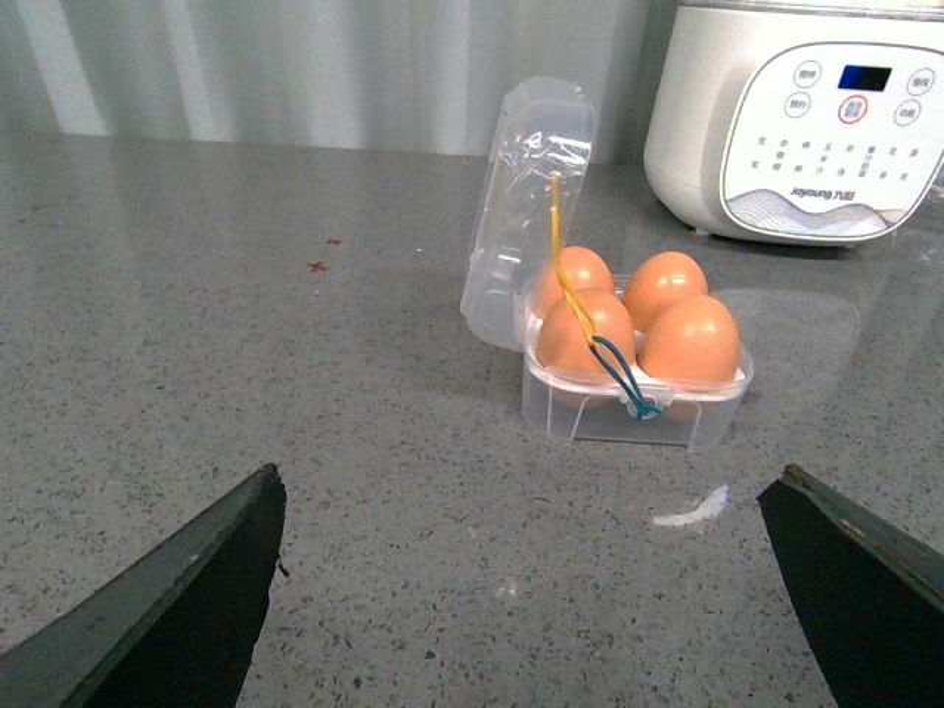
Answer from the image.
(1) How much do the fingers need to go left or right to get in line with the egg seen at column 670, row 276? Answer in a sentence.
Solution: Taken left-right from the claw, the egg seen at column 670, row 276 is located 8.8 centimetres right.
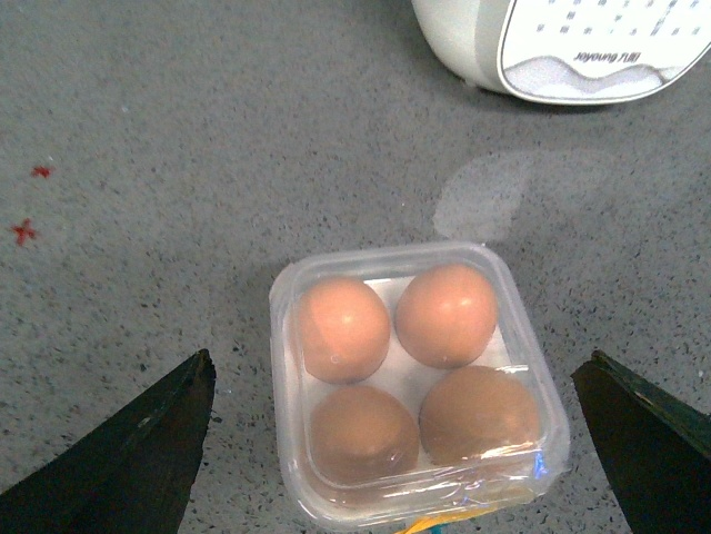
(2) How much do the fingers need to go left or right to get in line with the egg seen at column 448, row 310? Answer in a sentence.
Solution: Taken left-right from the claw, the egg seen at column 448, row 310 is located 2.8 centimetres right.
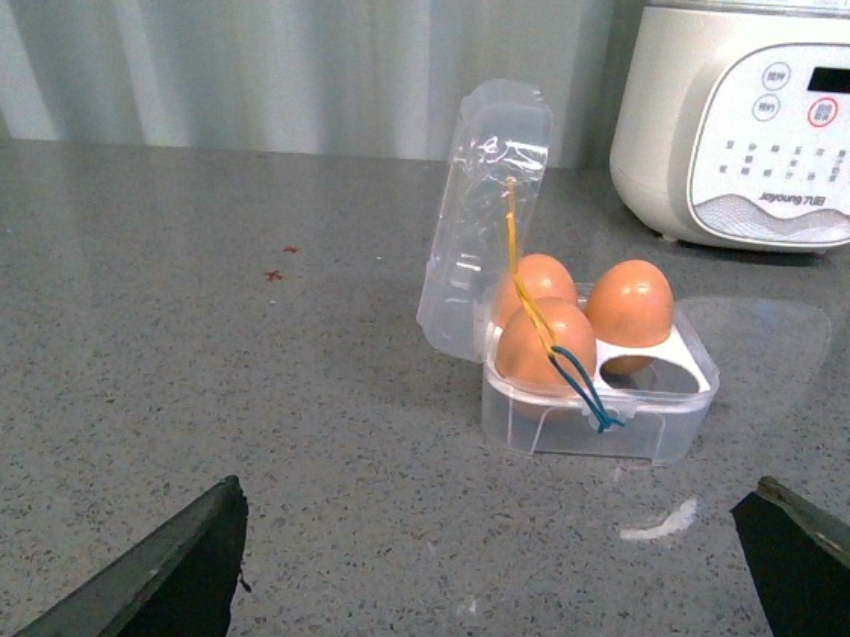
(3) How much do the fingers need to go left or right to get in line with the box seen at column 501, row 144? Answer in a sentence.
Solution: Taken left-right from the claw, the box seen at column 501, row 144 is located 1.2 centimetres right.
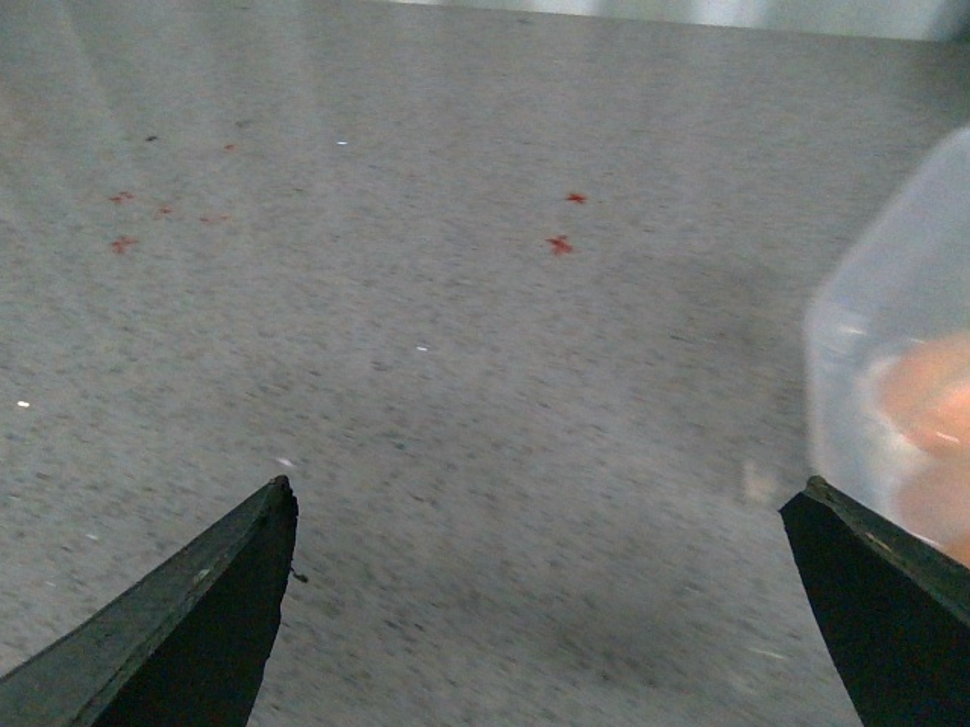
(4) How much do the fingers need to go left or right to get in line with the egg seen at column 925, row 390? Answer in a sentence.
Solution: Taken left-right from the claw, the egg seen at column 925, row 390 is located 13.9 centimetres right.
